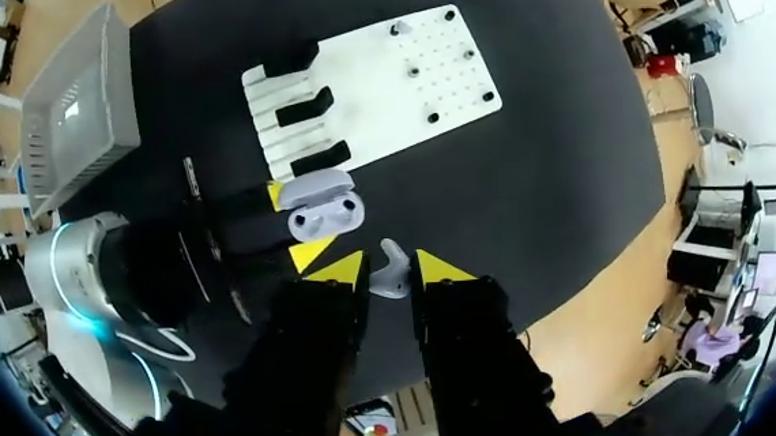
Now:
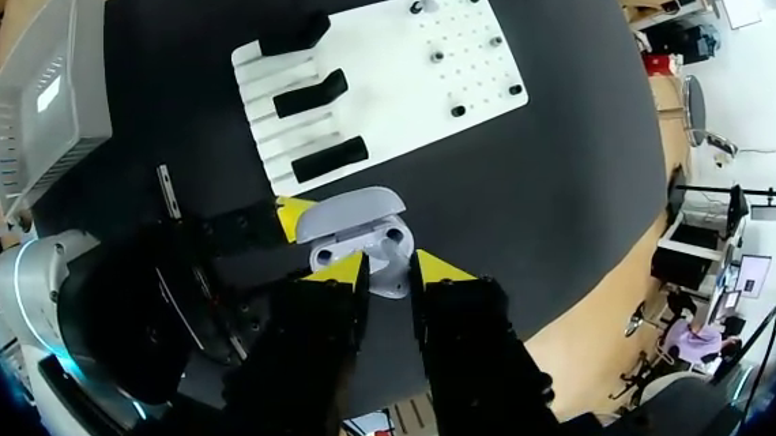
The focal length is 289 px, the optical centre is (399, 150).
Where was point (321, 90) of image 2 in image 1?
[315, 104]
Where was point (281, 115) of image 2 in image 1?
[282, 124]
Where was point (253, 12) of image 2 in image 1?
[258, 41]
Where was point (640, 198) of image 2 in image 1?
[632, 198]
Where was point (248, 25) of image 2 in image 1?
[253, 52]
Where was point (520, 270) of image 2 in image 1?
[501, 265]
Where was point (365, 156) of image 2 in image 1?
[348, 156]
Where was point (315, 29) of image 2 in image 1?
[307, 54]
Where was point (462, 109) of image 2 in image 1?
[436, 116]
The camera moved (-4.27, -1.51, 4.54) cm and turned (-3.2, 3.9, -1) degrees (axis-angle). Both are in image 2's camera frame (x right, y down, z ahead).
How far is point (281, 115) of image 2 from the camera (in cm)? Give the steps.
Same point in image 1: (282, 124)
Lens distortion: too large to triangulate
Depth by eye ≈ 23.3 cm
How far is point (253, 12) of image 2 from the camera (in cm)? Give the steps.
Same point in image 1: (258, 41)
Lens distortion: too large to triangulate
Depth by eye ≈ 25.4 cm
